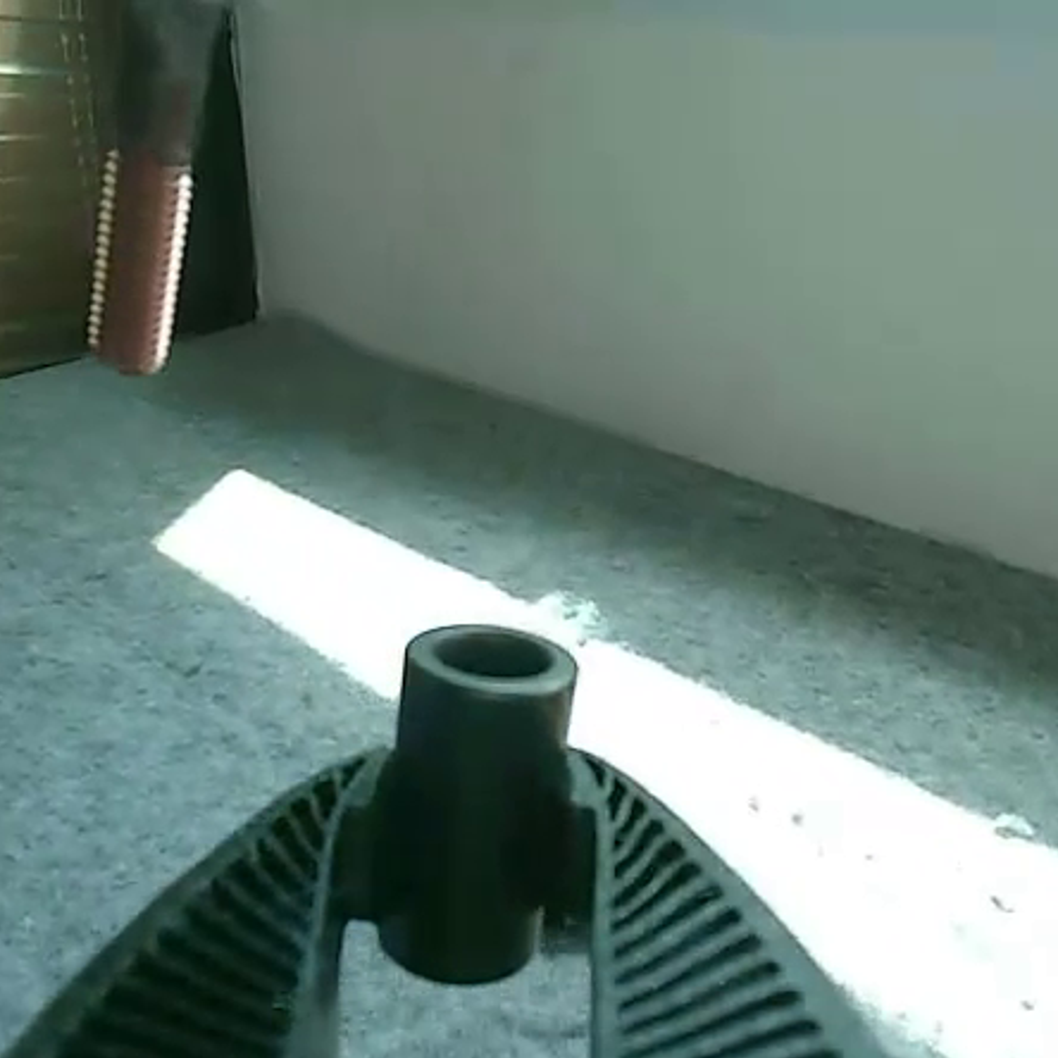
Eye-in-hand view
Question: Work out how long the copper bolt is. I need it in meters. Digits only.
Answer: 0.026

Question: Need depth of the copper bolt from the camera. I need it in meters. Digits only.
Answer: 0.128

